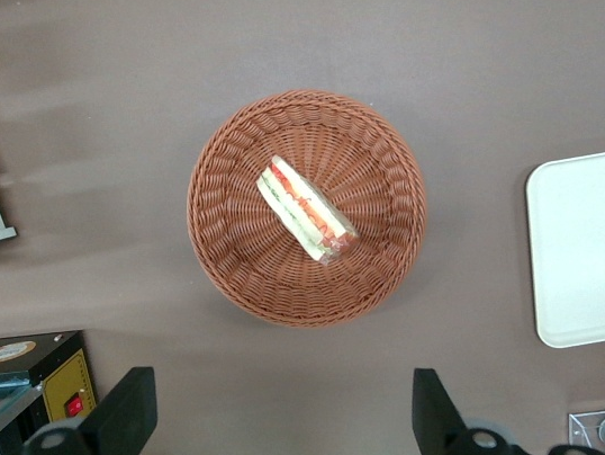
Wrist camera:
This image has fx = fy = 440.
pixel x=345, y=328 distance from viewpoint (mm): 618
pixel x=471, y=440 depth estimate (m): 0.101
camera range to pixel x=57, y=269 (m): 0.621
